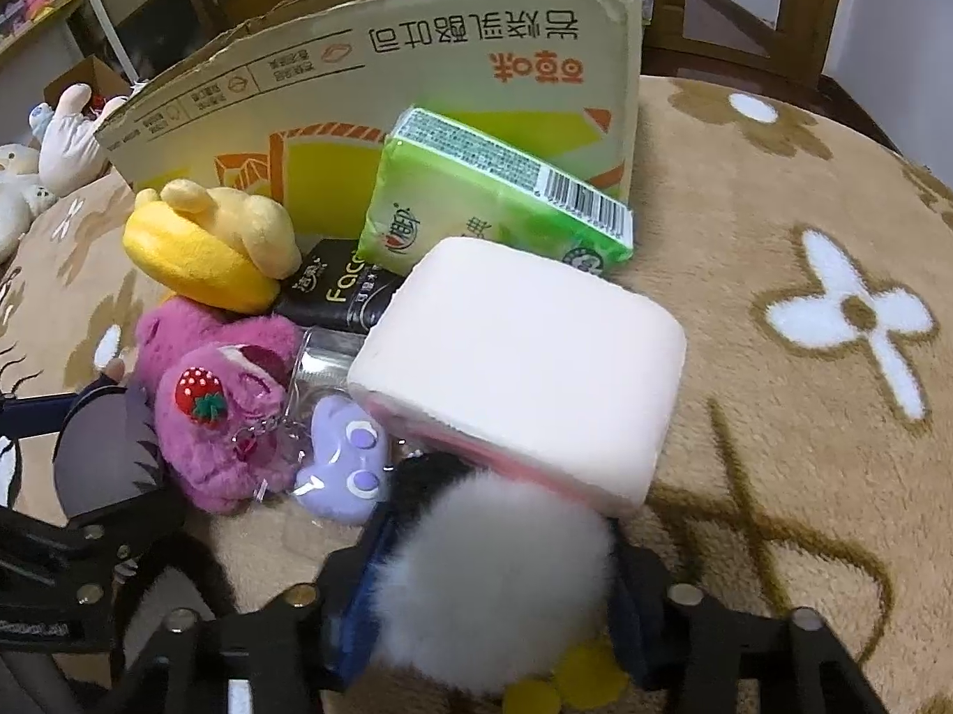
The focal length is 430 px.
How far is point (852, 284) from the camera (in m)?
0.138
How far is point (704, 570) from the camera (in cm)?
10.9
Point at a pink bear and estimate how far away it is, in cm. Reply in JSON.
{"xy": [215, 399], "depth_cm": 10.7}
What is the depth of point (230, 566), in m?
0.127
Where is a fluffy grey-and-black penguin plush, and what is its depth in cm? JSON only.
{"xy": [495, 574], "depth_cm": 8.7}
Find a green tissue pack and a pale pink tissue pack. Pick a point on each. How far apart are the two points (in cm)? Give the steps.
Green tissue pack: at (488, 196), depth ≈ 10.3 cm
Pale pink tissue pack: at (531, 357), depth ≈ 9.5 cm
Offset across the image ≈ 4.4 cm
Depth offset = 10.3 − 9.5 = 0.8 cm
Straight-line distance = √(offset across the image² + depth offset²) = √(4.4² + 0.8²) = 4.5 cm
